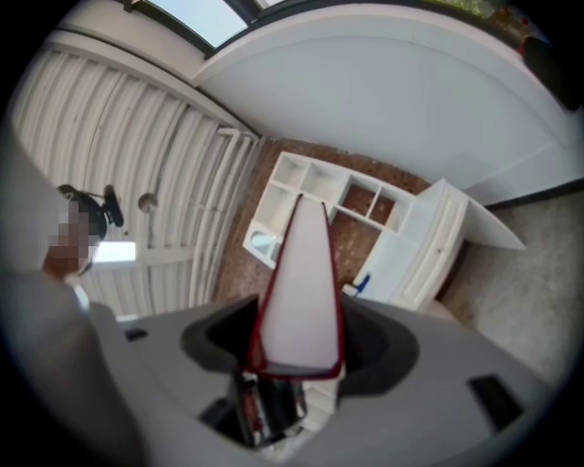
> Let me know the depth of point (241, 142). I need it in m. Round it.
1.43 metres.
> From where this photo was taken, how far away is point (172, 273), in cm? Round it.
160 centimetres.
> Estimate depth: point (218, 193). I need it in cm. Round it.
153 centimetres.
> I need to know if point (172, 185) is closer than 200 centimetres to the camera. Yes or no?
Yes.
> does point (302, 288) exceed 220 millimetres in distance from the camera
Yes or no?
No.
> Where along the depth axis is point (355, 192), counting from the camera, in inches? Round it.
38 inches.
